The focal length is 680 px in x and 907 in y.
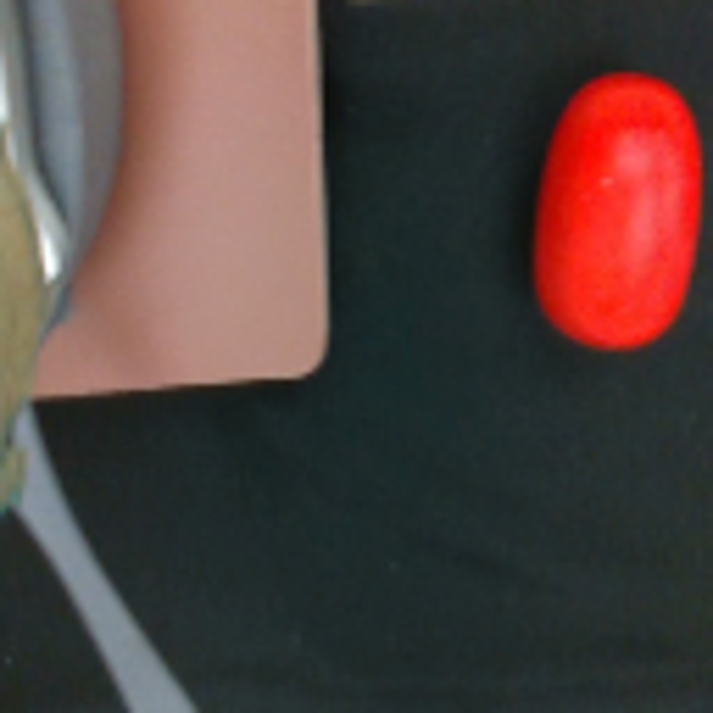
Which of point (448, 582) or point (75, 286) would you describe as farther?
point (448, 582)

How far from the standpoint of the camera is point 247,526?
0.276 m

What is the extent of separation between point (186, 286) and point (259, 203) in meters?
0.030

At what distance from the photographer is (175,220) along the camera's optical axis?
20.2cm

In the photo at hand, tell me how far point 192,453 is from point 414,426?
87 mm

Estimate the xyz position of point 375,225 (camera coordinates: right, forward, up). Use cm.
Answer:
(0.7, 24.0, 3.7)

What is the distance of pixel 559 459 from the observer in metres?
0.269

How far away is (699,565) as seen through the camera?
0.285 metres

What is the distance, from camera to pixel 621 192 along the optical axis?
19.9 centimetres

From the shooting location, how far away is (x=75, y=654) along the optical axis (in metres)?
0.293

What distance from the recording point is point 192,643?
29.3 cm

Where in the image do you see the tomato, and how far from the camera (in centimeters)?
(621,208), 20.0 centimeters

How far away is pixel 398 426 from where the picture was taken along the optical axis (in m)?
0.264

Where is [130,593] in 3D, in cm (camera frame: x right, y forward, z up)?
(-9.3, 28.4, -7.2)

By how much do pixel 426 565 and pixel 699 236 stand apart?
0.140m

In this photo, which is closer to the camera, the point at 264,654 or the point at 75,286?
the point at 75,286

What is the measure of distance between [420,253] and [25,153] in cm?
13.0
